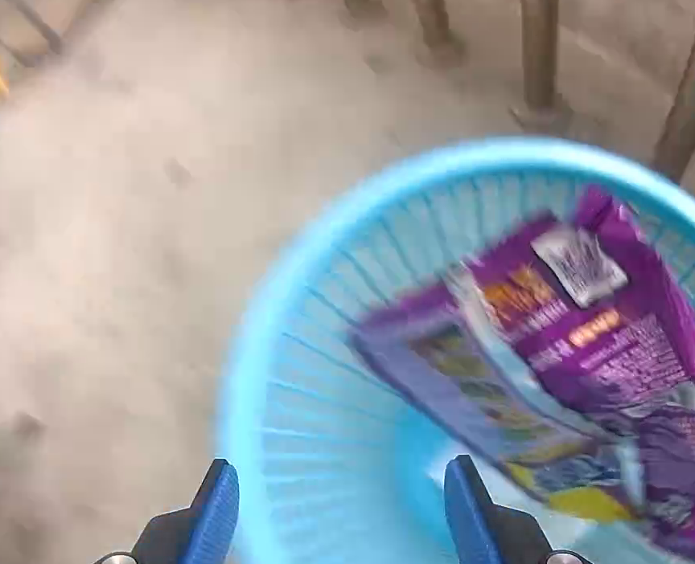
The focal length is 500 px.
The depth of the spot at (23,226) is 27.9 in.
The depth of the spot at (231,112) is 25.6 in.
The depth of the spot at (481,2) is 22.3 in.
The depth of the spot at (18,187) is 30.0 in.
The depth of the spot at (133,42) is 32.8 in.
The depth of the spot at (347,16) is 26.4 in.
